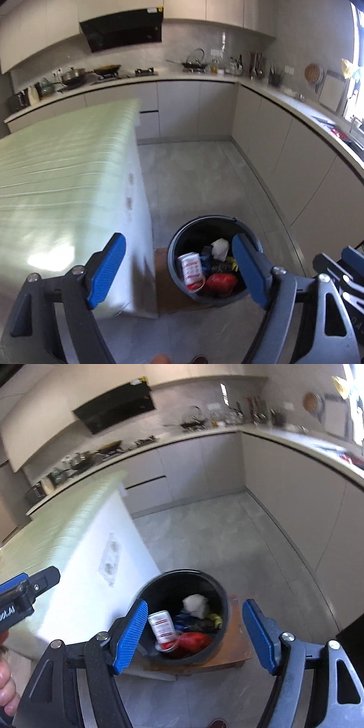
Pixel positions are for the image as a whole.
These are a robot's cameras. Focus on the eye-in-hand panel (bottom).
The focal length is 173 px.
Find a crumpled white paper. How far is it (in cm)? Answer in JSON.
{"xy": [195, 603], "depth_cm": 43.4}
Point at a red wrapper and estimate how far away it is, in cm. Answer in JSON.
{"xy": [195, 640], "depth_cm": 37.4}
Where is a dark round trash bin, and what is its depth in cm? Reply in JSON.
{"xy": [222, 596], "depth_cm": 36.4}
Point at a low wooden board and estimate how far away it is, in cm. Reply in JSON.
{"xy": [237, 655], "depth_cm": 46.7}
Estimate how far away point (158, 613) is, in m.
0.42
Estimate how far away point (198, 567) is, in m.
1.28
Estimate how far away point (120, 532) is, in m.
0.69
